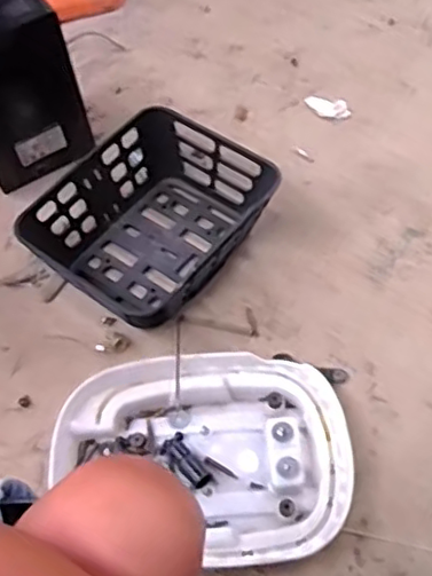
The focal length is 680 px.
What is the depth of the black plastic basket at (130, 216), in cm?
103.6
